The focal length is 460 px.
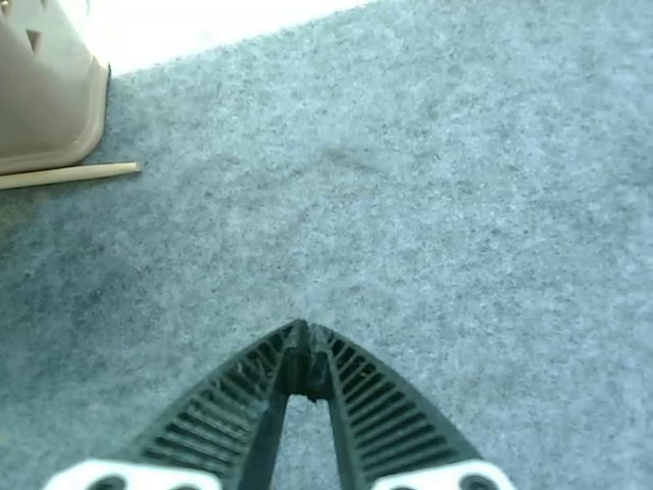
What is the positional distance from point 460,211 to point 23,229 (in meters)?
0.181

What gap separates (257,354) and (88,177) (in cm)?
13.6

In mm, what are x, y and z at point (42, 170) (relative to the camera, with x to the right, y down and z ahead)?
(-131, -33, 204)

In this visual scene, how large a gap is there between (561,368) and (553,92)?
0.123 meters

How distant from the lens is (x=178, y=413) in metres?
0.089

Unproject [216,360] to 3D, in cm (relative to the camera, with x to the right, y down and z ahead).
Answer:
(-4.4, 4.1, 16.5)

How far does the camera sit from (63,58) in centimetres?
19.0

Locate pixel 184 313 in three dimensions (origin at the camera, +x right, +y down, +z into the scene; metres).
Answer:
(-0.058, 0.026, 0.173)

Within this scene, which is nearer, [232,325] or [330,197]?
[232,325]

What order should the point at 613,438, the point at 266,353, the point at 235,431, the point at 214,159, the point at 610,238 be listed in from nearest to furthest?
the point at 235,431 → the point at 266,353 → the point at 613,438 → the point at 610,238 → the point at 214,159

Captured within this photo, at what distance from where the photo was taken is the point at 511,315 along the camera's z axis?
0.548 ft

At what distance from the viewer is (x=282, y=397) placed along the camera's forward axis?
0.348ft

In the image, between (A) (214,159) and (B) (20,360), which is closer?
(B) (20,360)

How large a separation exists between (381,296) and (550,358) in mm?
62

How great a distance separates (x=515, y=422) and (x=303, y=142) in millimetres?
137

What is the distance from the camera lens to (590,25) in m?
0.225

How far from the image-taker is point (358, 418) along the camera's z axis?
91mm

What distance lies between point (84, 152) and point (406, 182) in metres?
0.142

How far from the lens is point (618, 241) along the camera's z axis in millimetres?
177

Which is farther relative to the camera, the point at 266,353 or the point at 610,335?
the point at 610,335

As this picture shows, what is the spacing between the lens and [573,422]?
5.96 inches

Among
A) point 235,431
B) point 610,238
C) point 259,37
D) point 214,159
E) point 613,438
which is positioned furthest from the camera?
point 259,37

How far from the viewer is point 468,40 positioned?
0.225m
